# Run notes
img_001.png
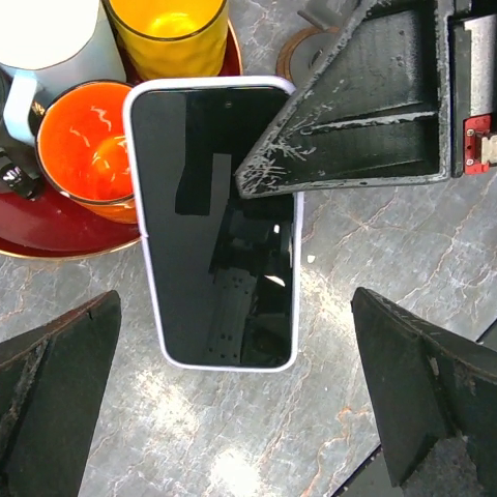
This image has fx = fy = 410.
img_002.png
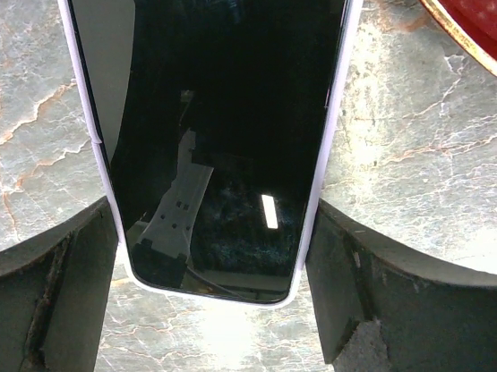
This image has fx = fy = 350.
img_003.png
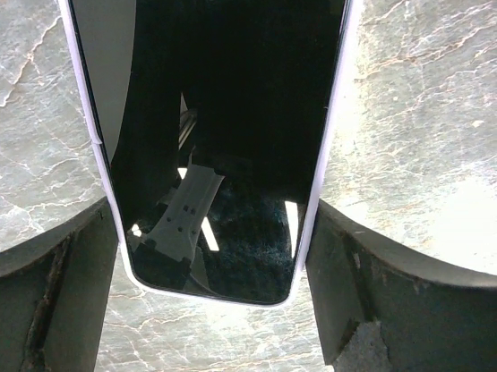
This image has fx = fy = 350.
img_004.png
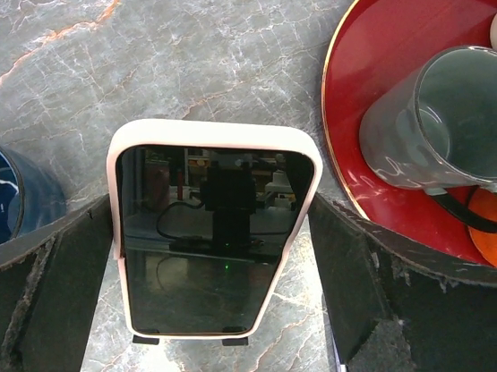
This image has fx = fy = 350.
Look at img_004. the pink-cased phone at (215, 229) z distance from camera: 141mm
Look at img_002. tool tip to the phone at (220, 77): 67mm
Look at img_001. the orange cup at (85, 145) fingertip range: 233mm
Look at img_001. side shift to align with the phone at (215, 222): left 10mm
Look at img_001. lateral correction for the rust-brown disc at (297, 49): right 54mm
